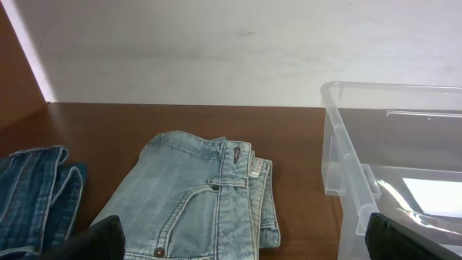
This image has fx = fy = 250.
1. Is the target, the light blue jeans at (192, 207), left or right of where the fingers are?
Left.
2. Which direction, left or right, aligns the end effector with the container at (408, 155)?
Right.
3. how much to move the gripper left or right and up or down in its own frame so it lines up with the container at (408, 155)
Right by 9.9 inches, then down by 4.7 inches.
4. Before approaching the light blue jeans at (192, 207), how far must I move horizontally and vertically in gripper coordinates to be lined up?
Left by 2.5 inches, then down by 5.0 inches.
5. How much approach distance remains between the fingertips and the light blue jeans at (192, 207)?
6.1 inches.
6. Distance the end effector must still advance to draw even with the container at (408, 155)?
10.4 inches.
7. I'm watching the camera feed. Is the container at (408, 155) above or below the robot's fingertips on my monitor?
Above.
